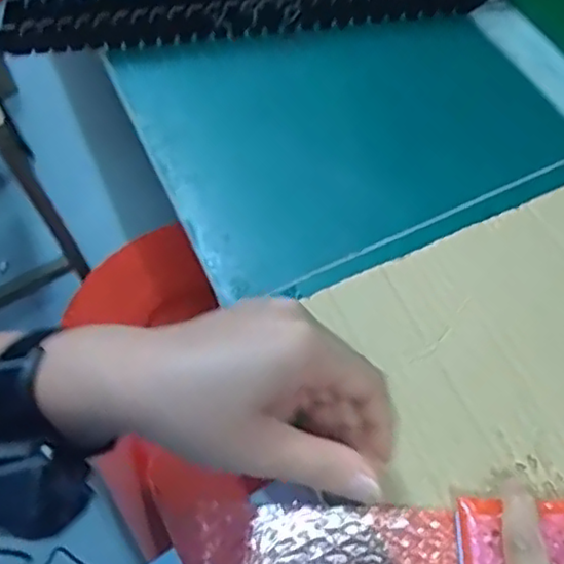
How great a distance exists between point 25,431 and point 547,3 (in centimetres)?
53.4

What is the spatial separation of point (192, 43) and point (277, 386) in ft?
1.24

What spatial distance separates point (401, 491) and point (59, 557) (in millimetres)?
418

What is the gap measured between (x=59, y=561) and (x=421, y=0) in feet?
1.99

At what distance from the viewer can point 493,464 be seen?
380 millimetres

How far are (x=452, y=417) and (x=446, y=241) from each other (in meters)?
0.12

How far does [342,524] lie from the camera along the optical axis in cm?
36.4

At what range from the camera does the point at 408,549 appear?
0.36m

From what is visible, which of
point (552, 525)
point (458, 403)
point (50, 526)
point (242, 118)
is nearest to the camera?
point (50, 526)

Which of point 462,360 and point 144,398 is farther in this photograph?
point 462,360

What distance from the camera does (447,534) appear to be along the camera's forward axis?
36.4cm

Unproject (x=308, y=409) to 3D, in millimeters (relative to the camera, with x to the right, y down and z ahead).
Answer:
(15, 68, 368)

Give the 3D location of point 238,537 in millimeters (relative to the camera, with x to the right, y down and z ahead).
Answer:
(-22, 133, 362)

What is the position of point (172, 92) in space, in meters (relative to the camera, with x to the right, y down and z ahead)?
(-0.091, -0.157, 0.555)

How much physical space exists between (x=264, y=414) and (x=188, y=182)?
244mm

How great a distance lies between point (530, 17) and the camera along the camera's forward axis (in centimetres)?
57.2

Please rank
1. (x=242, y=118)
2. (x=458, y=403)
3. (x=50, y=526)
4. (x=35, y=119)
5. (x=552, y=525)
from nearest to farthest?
1. (x=50, y=526)
2. (x=552, y=525)
3. (x=458, y=403)
4. (x=242, y=118)
5. (x=35, y=119)

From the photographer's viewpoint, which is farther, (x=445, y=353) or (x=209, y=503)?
(x=445, y=353)

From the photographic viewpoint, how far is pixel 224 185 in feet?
1.64

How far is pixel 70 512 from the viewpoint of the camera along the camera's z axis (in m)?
0.31

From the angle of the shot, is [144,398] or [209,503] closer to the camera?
[144,398]

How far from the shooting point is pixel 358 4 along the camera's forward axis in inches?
22.05

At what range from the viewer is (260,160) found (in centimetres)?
51.5
